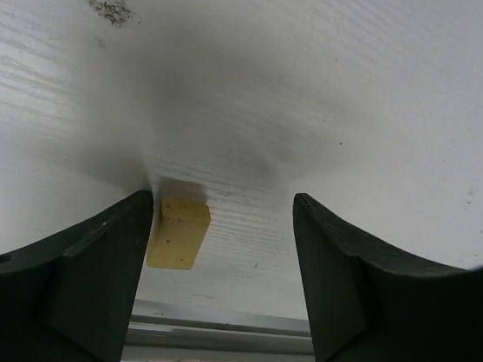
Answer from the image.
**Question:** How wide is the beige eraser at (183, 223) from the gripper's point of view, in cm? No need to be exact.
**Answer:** The beige eraser at (183, 223): about 2 centimetres.

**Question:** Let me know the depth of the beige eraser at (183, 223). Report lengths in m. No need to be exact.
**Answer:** The camera is 0.15 metres from the beige eraser at (183, 223).

